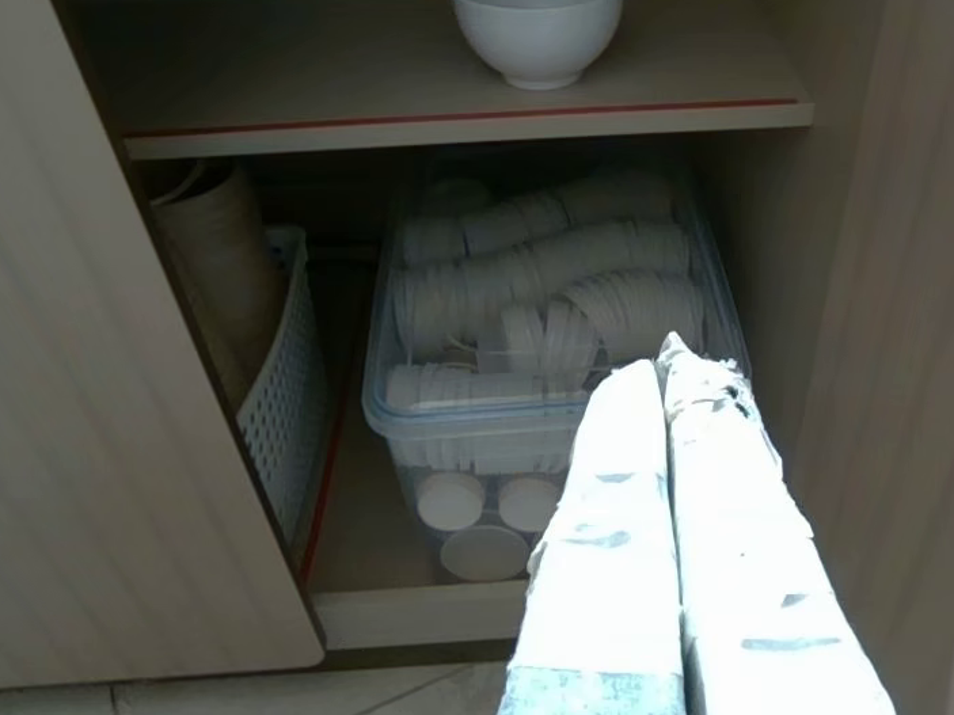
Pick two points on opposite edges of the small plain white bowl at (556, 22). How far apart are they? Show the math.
Real span ~ 10.3 cm
Opposite edges: (459, 22), (618, 22)
Apparent span = 618 - 459 = 159 px
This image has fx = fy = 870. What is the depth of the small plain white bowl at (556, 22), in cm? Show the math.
Distance from the camera = focal length * real span / apparent span = 870 * 10.3 / 159 = 56.4 cm
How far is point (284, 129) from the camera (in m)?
0.566
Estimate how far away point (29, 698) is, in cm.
82.2
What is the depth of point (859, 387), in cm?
51.8
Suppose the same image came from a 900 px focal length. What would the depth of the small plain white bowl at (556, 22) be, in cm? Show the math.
Distance from the camera = focal length * real span / apparent span = 900 * 10.3 / 159 = 58.3 cm
